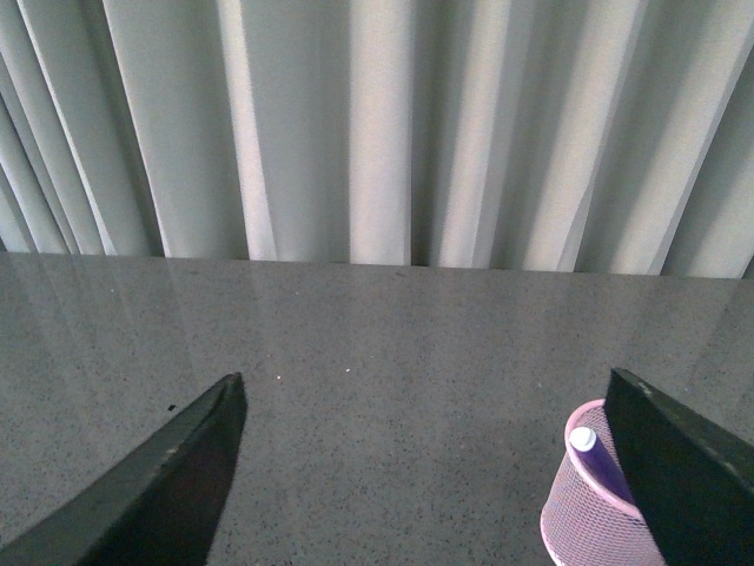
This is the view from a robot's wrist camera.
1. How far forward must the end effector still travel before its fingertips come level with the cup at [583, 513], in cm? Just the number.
9.5
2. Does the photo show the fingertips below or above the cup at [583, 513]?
above
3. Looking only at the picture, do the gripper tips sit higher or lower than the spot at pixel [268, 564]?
higher
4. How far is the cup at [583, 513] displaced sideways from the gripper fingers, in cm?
11.4 to the right
